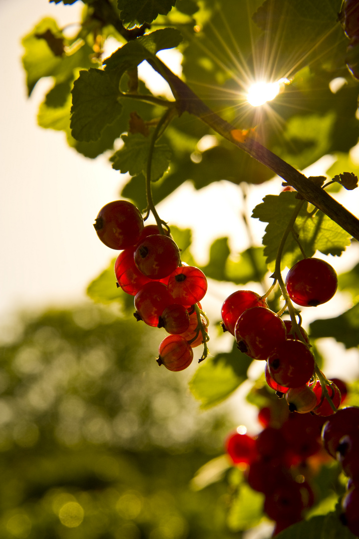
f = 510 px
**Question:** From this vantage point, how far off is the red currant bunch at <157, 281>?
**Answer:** 9.9cm.

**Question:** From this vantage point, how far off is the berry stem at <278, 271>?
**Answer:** 9.0cm.

